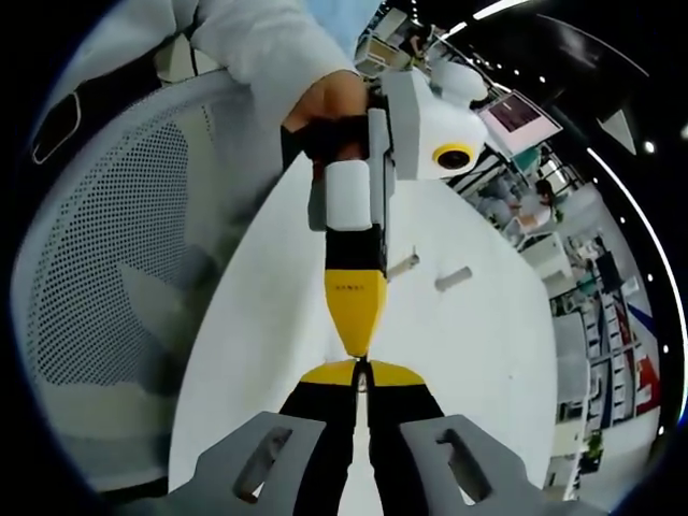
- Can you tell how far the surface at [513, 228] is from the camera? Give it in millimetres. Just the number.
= 1763
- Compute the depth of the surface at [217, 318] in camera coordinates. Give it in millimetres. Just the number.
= 187
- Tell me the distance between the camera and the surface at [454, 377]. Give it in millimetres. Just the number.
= 305
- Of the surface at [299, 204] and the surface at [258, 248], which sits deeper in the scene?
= surface at [299, 204]
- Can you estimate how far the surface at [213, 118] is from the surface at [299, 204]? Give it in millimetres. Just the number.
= 165
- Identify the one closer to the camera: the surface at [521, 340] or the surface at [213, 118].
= surface at [213, 118]
